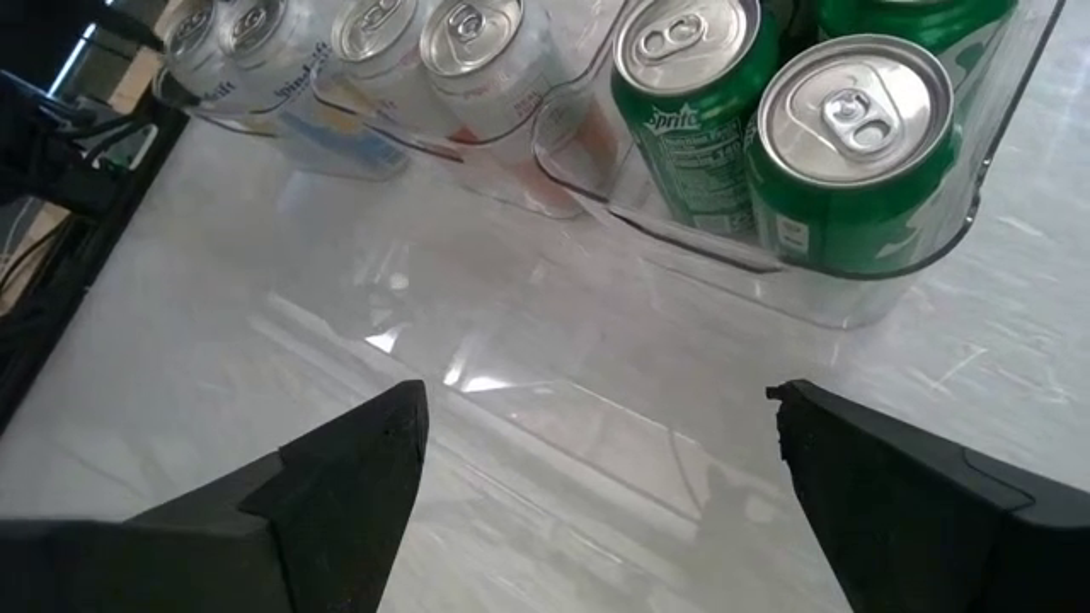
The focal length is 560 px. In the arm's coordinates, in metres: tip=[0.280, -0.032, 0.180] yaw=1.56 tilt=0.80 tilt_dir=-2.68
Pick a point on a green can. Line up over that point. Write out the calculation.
Green can: pixel (854, 147)
Spot straight below the gripper: (743, 461)
Gap right in the image: about 0.058 m
Gap up in the image: about 0.084 m
Image right, in the arm's axes = (cos(yaw), sin(yaw)) = (cos(1.56), sin(1.56)) = (0.011, 1.000)
Image up, in the arm's axes = (-sin(yaw), cos(yaw)) = (-1.000, 0.011)
Move = gap right * image right + gap up * image up = 0.058 * (0.011, 1.000) + 0.084 * (-1.000, 0.011) = (-0.083, 0.059) m
Target = tip + move = (0.280, -0.032) + (-0.083, 0.059) = (0.197, 0.027) m
Distance to move = sqrt((-0.083)^2 + 0.059^2) = 0.102 m
Lined up already (within 0.02 m)? 0.102 >= 0.02, so no
